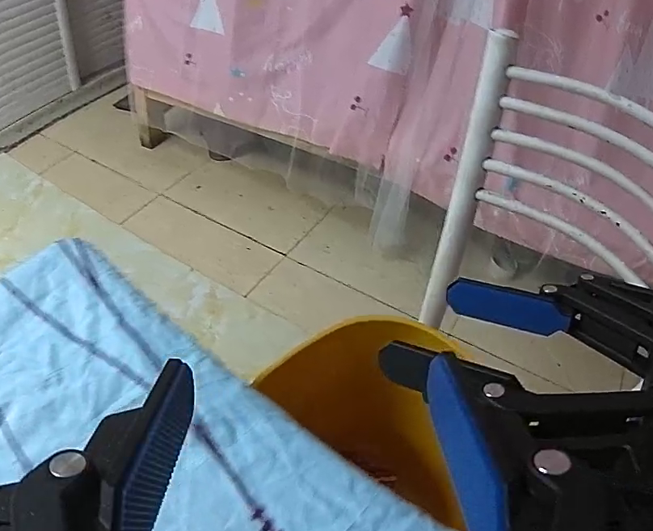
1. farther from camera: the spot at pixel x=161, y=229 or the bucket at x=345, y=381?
spot at pixel x=161, y=229
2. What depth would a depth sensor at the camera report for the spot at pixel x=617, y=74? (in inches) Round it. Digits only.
37
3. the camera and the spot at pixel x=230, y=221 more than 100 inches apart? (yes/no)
No
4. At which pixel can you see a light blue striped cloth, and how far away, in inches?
x=22, y=381, 9 inches
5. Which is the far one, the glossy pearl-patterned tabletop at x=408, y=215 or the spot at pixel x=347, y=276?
Not found
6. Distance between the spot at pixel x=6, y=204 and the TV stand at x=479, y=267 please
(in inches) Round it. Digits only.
Not in the image
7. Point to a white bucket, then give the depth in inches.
Not visible
